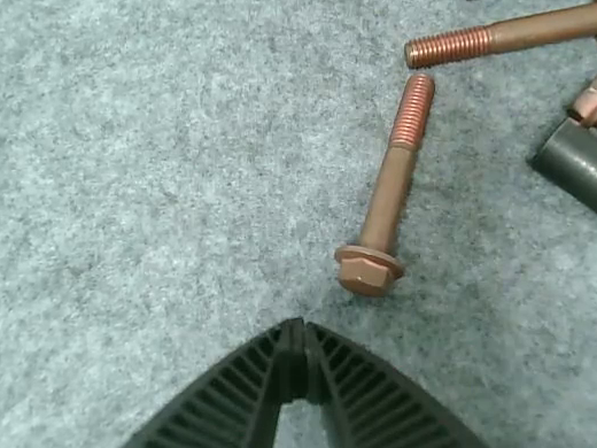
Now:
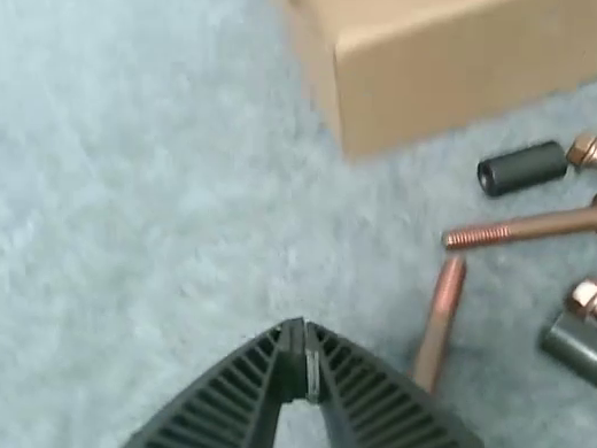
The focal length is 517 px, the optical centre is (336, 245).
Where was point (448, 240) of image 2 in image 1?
[412, 53]
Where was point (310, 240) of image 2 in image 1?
[239, 60]
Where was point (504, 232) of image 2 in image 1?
[484, 39]
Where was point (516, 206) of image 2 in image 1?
[498, 7]
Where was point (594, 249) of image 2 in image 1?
[591, 61]
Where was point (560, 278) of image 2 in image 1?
[550, 95]
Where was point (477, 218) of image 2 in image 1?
[448, 25]
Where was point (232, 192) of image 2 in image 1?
[134, 0]
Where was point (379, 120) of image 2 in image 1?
out of view
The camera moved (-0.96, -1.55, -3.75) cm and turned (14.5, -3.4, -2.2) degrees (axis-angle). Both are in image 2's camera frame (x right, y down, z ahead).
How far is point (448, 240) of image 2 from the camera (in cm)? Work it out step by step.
Match in image 1: (412, 53)
Lens distortion: small
Without the rotation = (412, 53) rotated by (-14.5, 3.4, 2.2) degrees = (443, 194)
Disparity in y = 194 − 240 = -46 px
Pixels from centre = 194 − 245 = -51 px
Depth = (focal length × move down − pixels from centre × move ahead) ÷ disparity = (517 × (-1.55) − (-51) × (-3.75)) ÷ (-46) = (-801.35 − 191.25) ÷ (-46) = -992.6 ÷ (-46) = 21.6 cm
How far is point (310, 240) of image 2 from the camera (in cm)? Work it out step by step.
Match in image 1: (239, 60)
Lens distortion: small
Without the rotation = (239, 60) rotated by (-14.5, 3.4, 2.2) degrees = (279, 196)
Disparity in y = 196 − 240 = -44 px
Pixels from centre = 196 − 245 = -49 px
Depth = (focal length × move down − pixels from centre × move ahead) ÷ disparity = (517 × (-1.55) − (-49) × (-3.75)) ÷ (-44) = (-801.35 − 183.75) ÷ (-44) = -985.1 ÷ (-44) = 22.4 cm
